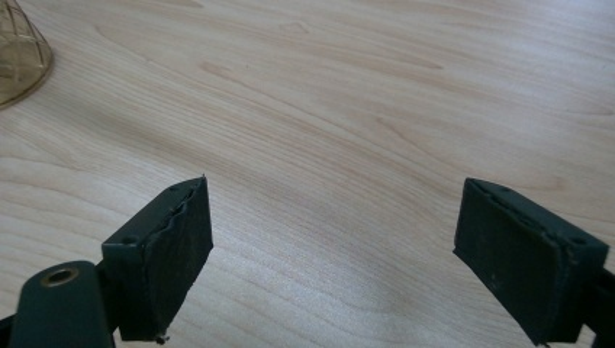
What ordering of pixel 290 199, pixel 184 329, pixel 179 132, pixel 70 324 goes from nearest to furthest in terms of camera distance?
pixel 70 324 → pixel 184 329 → pixel 290 199 → pixel 179 132

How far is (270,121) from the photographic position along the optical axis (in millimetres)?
178

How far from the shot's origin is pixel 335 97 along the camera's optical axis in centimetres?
18.7

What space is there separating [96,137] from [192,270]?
13.1cm

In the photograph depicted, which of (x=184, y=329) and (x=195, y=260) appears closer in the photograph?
(x=195, y=260)

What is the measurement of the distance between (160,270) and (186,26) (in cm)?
20.6

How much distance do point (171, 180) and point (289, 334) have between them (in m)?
0.093

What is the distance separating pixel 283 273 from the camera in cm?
13.6

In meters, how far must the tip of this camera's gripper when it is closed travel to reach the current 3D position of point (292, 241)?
0.042

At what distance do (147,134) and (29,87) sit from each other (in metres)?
0.086

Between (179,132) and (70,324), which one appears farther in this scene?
(179,132)

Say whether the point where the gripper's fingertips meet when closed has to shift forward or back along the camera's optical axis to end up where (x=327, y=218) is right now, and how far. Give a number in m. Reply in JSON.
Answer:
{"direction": "forward", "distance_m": 0.037}

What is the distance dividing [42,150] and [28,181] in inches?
0.77

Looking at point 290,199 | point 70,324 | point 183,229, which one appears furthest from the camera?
point 290,199

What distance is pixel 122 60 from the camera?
205 mm

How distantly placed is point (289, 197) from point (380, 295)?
0.060 meters

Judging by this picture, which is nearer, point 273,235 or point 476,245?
point 476,245

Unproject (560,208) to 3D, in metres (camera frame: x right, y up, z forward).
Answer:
(0.123, -0.017, 0.152)

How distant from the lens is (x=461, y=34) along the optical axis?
21.7 centimetres

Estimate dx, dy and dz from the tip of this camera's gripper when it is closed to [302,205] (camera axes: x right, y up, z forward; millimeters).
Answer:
(-11, -9, 40)

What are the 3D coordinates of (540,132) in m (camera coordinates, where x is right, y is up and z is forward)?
(0.130, 0.023, 0.174)

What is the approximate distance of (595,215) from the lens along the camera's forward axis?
0.150 metres

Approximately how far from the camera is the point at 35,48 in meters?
0.188

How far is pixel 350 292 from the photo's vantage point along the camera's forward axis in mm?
132

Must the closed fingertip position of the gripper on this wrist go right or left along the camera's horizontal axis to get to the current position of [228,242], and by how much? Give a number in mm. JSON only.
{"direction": "left", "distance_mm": 44}

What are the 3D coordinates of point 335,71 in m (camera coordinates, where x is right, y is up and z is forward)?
(0.018, 0.064, 0.198)

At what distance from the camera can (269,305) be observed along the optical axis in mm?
130
